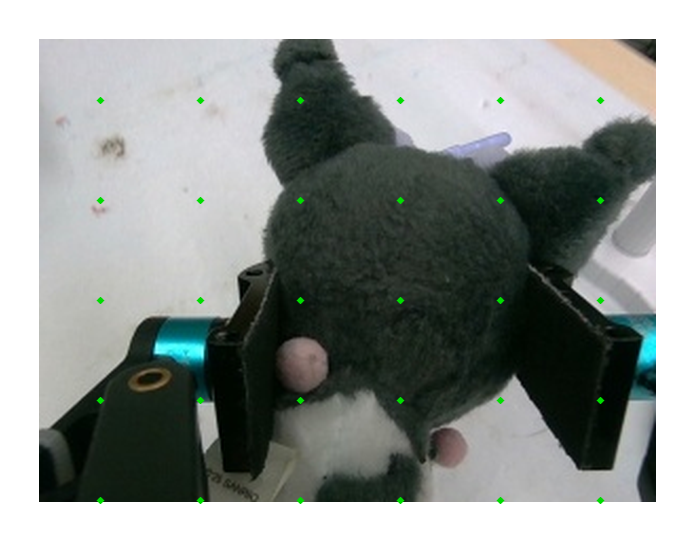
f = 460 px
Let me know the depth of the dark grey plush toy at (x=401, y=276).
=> 0.070 m.
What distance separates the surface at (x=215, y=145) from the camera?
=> Depth: 0.314 m.
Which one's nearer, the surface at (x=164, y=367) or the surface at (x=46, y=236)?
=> The surface at (x=164, y=367) is in front.
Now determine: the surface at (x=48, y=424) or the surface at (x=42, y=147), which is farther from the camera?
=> My answer is the surface at (x=42, y=147).
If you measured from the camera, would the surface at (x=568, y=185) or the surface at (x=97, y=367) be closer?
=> The surface at (x=568, y=185) is nearer.
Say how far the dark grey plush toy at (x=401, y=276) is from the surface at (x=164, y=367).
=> My estimate is 0.037 m.
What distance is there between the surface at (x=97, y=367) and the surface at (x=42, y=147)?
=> Roughly 0.181 m.
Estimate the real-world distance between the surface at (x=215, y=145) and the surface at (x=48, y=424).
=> It's about 0.193 m.
